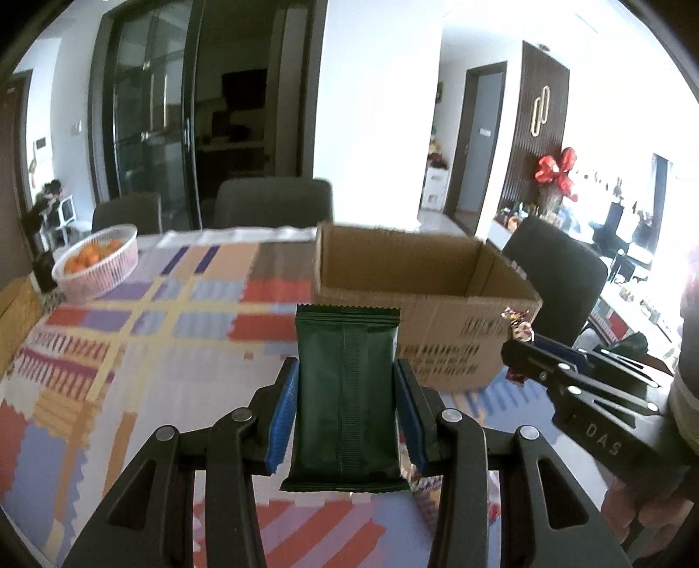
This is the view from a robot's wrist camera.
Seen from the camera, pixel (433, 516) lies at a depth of 180 millimetres.
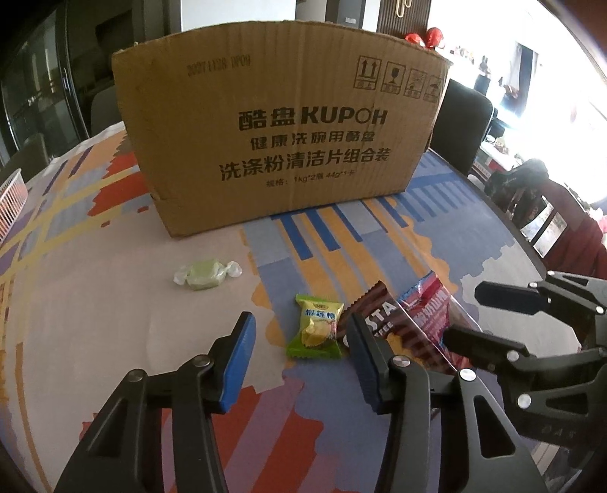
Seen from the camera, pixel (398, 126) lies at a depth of 148 millimetres.
